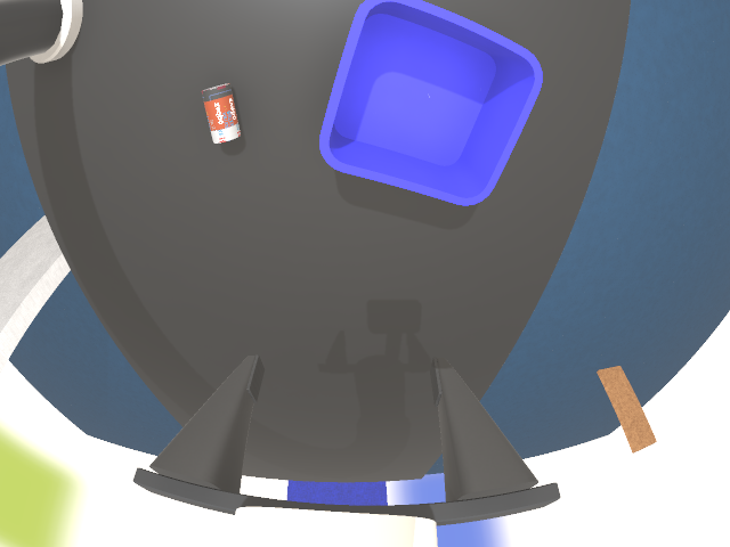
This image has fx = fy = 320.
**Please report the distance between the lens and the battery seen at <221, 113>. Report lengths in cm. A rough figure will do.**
About 23 cm.

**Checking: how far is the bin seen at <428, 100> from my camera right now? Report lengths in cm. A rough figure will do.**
About 25 cm.

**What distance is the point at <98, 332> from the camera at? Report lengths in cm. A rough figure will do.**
About 173 cm.

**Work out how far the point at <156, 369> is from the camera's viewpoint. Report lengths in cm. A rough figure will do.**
About 51 cm.

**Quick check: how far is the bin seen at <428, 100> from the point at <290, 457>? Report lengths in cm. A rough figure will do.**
About 91 cm.

